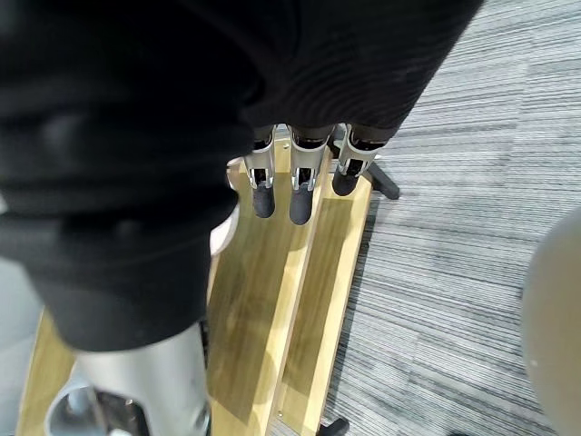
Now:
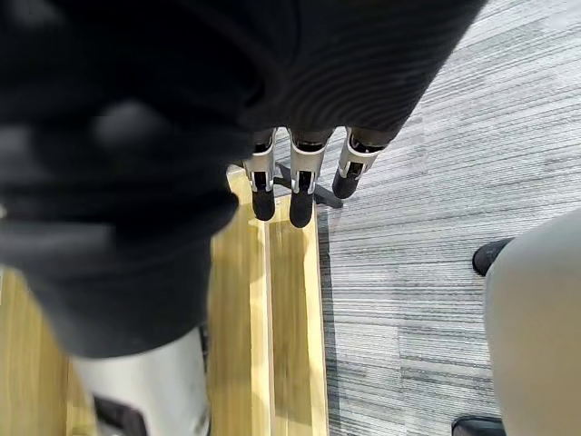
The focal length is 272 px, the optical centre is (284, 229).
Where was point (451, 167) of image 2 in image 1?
[532, 186]
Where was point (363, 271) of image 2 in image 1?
[399, 269]
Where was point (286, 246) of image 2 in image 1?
[330, 225]
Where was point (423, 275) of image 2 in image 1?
[463, 290]
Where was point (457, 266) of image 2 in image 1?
[503, 290]
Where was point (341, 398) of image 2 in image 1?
[342, 382]
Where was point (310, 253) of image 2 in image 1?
[352, 238]
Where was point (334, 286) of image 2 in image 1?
[365, 276]
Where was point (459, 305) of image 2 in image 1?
[492, 330]
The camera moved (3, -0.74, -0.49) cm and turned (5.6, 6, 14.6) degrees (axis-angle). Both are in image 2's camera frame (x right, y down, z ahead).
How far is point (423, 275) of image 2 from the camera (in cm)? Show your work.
In image 1: (463, 290)
Lens distortion: small
Without the rotation = (463, 290) rotated by (-5.6, -6, -14.6) degrees = (440, 271)
Shift in x = 440 - 423 = 17 px
Pixels from centre = 440 - 284 = 156 px
Depth = (focal length * move right - pixels from centre * move ahead) / shift = (272 * 3 - 156 * (-0.49)) / 17 = (816 - (-76.44)) / 17 = 892.44 / 17 = 52.5 cm
